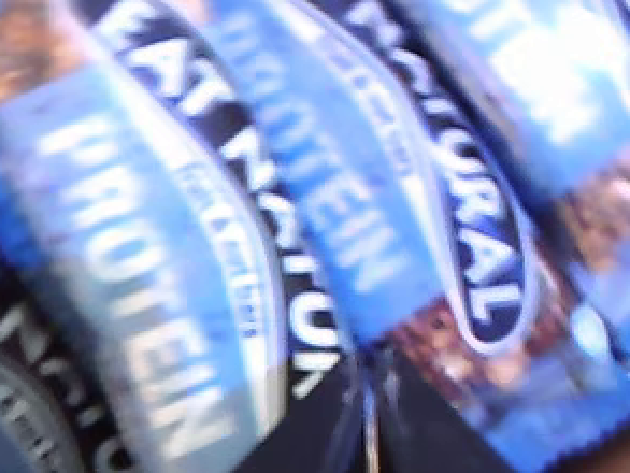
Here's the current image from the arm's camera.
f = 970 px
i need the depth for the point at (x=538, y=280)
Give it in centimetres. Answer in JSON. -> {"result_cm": 17}
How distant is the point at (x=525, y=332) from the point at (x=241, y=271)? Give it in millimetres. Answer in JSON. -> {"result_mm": 52}
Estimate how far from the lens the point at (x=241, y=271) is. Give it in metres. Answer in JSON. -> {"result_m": 0.15}
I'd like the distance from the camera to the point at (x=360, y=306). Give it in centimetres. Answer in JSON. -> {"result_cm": 17}
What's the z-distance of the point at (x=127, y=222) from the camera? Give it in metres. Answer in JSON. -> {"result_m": 0.15}
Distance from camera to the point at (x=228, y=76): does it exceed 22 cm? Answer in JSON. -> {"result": false}
